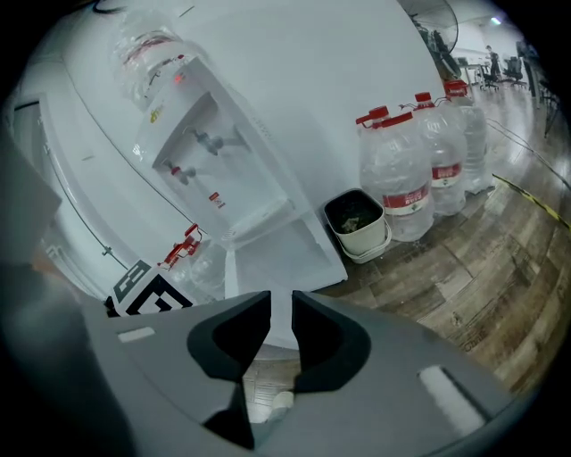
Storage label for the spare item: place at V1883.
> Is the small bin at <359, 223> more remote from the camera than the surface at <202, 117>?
Yes.
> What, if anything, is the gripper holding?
Nothing
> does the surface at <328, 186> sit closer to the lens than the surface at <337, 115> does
No.
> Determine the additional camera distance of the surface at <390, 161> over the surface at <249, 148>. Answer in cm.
4.0
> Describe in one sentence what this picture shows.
A fisheye view past a gripper shows a white water dispenser against a white wall, with large plastic water bottles and a small bin on a wood-look floor.
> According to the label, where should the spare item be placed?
The spare item should be placed at V1883.
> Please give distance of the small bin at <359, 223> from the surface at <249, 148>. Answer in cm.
46.9
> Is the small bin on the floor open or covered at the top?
The small bin is open at the top.
